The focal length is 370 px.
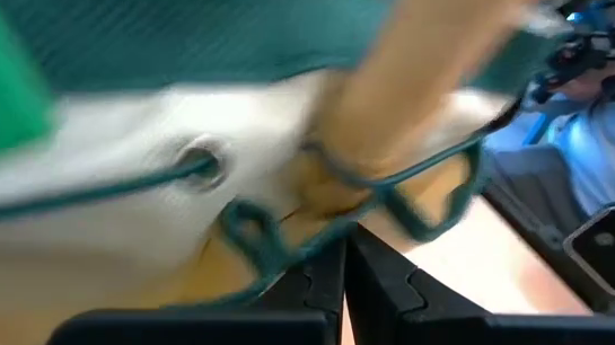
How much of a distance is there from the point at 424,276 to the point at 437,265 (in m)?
0.17

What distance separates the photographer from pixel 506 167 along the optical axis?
744 mm

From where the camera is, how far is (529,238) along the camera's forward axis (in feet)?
0.89

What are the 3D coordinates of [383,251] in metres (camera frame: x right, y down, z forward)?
(0.017, 0.018, 0.083)

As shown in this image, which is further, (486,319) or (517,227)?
(517,227)

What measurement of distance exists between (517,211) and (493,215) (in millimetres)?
24

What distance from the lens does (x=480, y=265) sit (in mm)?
234

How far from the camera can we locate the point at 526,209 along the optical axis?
294 mm

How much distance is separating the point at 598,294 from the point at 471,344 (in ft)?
0.89

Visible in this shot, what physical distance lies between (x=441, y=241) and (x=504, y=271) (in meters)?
0.04

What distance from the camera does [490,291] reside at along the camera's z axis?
0.718ft

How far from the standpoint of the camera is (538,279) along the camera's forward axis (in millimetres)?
242

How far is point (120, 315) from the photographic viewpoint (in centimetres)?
3.5

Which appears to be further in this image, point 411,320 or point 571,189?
point 571,189

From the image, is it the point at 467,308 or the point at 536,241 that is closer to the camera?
the point at 467,308

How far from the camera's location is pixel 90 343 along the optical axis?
0.04 m

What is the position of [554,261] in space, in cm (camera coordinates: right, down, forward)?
(17.5, 6.3, 25.7)
